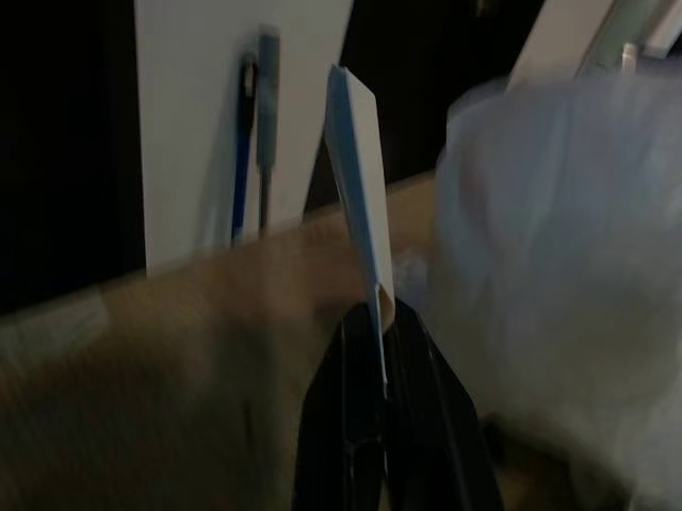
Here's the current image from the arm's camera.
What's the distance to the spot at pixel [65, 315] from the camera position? 18.9 cm
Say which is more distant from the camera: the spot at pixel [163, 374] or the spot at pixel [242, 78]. The spot at pixel [242, 78]
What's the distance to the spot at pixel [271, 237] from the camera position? 26.6 cm
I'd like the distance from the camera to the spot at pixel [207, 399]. 17.5 cm
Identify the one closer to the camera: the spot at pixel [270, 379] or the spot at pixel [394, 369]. The spot at pixel [394, 369]
